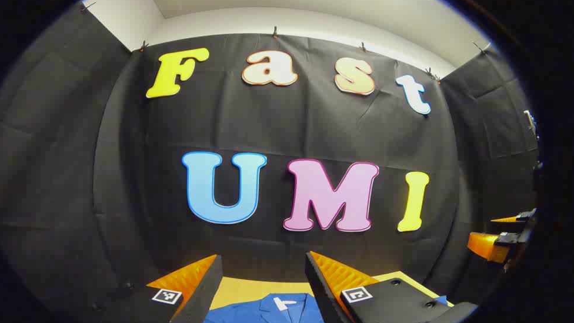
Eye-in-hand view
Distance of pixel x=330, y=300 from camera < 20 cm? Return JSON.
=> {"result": true}
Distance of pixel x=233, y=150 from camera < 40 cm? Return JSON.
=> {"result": false}
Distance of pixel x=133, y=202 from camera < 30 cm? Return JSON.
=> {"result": false}
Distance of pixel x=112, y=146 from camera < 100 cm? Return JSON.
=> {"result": true}
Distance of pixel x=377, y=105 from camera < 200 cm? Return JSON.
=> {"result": true}
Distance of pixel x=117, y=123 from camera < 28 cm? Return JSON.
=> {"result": false}
